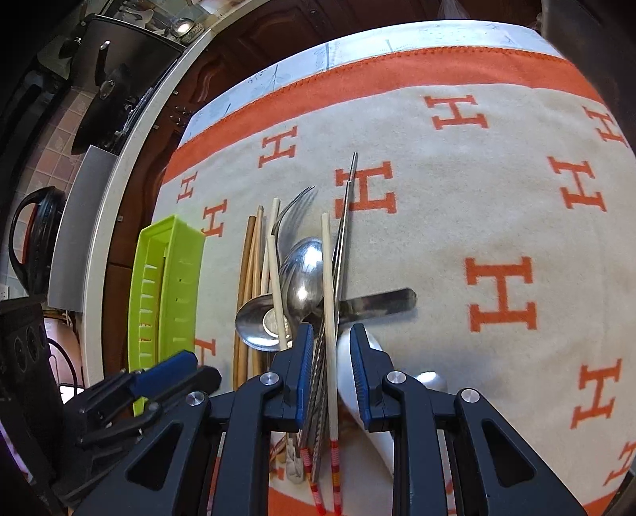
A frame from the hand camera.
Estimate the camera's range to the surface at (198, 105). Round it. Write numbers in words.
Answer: fifty centimetres
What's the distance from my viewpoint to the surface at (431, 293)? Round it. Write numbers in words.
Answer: fourteen centimetres
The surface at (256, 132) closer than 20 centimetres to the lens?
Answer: no
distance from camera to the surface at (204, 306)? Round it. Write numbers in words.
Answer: twenty-three centimetres
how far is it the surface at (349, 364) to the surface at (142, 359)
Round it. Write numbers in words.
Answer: thirty centimetres
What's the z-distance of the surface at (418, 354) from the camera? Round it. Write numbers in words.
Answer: fourteen centimetres
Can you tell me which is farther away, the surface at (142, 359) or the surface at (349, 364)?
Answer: the surface at (142, 359)
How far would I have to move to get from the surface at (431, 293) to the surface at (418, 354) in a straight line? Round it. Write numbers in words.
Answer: four centimetres
